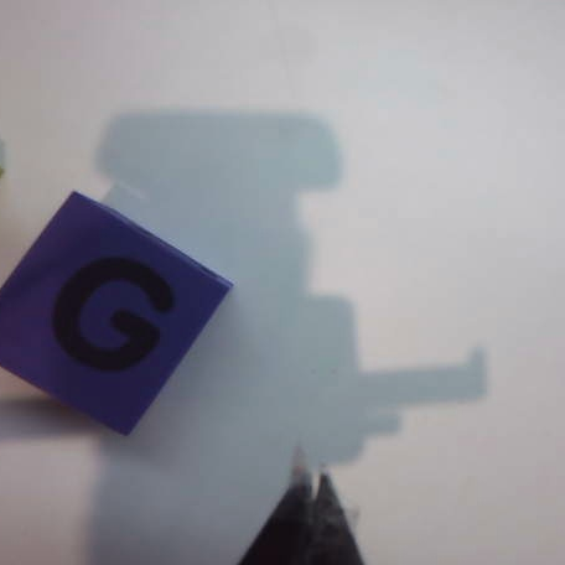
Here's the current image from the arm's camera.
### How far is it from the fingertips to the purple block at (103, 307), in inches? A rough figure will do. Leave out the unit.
4

